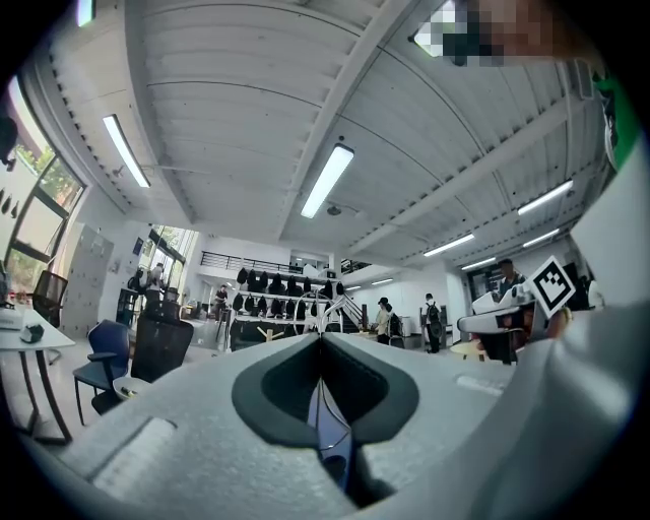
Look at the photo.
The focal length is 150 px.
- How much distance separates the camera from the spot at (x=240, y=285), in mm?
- roughly 2337 mm
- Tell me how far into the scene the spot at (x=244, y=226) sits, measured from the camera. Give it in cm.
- roughly 313.2 cm
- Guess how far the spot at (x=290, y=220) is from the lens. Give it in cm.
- roughly 295.0 cm
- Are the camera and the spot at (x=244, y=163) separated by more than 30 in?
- yep
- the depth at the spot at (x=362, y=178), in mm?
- roughly 1914 mm
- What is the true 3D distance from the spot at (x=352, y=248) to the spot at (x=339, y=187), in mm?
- roughly 2059 mm
